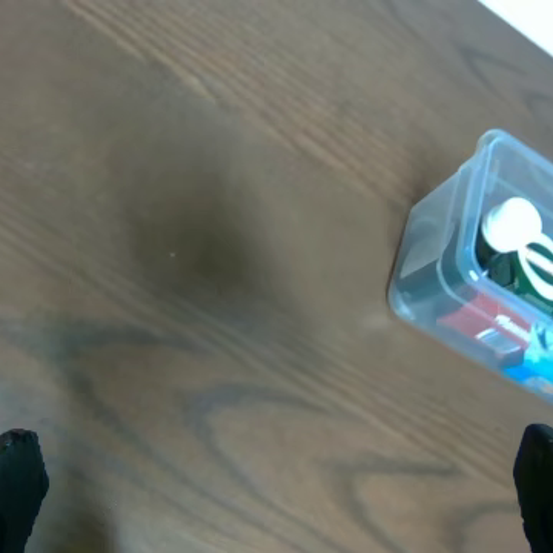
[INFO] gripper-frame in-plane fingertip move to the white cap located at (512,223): 0.152 metres right and 0.034 metres down
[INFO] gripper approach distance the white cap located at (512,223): 0.223 metres
